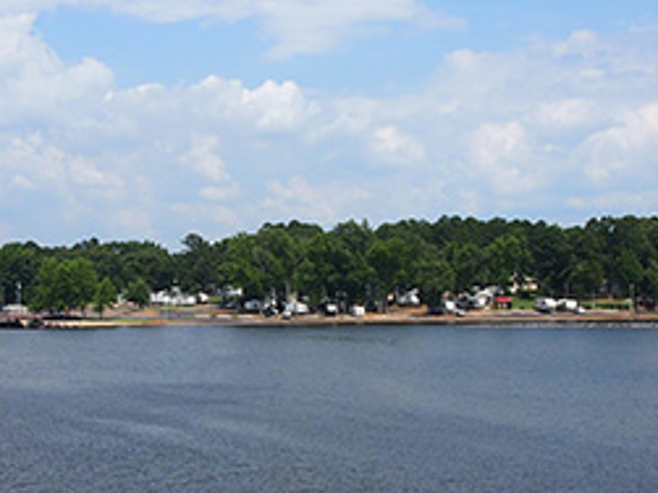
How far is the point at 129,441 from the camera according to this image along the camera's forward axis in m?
55.4

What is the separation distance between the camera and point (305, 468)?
4754 cm

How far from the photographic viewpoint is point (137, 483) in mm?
44584

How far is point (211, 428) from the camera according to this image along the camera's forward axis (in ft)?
195

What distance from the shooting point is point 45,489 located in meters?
43.8

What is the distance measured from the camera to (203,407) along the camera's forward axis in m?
68.6

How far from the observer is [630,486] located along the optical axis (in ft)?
140
